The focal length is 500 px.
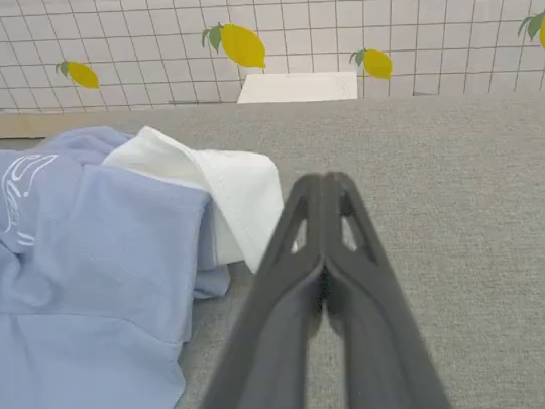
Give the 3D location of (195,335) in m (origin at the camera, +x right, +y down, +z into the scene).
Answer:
(-0.040, 0.067, 0.267)

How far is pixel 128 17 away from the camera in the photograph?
86.2 centimetres

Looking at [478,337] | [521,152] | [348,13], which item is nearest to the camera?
[478,337]

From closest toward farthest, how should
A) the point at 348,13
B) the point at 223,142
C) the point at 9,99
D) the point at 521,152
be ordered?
1. the point at 521,152
2. the point at 223,142
3. the point at 348,13
4. the point at 9,99

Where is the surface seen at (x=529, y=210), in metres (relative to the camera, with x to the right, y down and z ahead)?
(0.157, 0.004, 0.297)

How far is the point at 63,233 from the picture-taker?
245 mm

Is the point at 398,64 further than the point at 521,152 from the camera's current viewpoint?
Yes

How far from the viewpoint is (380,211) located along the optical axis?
31.2 centimetres

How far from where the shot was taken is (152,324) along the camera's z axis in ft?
0.817

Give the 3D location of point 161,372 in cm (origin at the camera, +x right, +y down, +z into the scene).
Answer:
(-5.2, 7.9, 24.8)

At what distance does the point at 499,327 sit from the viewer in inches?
9.55

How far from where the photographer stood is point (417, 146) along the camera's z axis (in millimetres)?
359

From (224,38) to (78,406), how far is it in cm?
73.3

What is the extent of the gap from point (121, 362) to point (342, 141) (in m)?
0.214

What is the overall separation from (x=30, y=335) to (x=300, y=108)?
0.866 ft

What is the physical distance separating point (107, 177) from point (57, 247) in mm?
41

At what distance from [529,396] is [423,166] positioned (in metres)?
0.167

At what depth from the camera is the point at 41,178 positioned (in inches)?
10.09

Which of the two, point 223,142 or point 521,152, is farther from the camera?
point 223,142

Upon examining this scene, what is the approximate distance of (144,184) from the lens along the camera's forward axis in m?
0.240

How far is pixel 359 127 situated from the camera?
38.8 centimetres

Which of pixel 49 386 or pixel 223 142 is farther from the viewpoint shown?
pixel 223 142

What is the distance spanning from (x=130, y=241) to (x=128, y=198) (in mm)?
20
